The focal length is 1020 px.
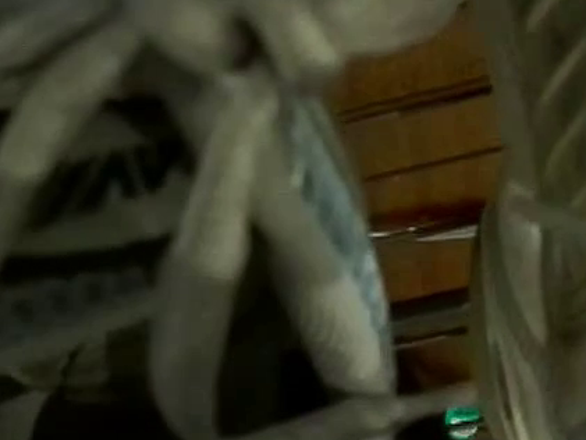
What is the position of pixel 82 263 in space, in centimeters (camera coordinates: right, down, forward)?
(-2.3, 0.5, 11.1)

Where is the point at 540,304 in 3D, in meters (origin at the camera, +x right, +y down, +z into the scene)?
(0.047, 0.017, 0.206)

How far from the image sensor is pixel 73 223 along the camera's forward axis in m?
0.108

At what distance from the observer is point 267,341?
0.124 metres

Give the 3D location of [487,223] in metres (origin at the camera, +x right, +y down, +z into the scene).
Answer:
(0.041, 0.001, 0.229)

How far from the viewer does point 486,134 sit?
57.1cm

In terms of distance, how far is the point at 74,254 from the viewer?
4.35 inches

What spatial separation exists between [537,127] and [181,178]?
9.4cm

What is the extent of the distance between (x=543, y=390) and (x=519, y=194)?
4.2 centimetres

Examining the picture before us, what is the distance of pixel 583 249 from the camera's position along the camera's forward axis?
18.3 cm

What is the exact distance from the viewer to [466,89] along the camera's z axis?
1.809 feet

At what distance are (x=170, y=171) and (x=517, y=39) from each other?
0.095 metres

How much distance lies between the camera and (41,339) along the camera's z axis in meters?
0.109

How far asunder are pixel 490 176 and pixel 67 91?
495 mm

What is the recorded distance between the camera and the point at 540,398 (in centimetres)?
21.7

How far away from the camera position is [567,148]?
0.589ft
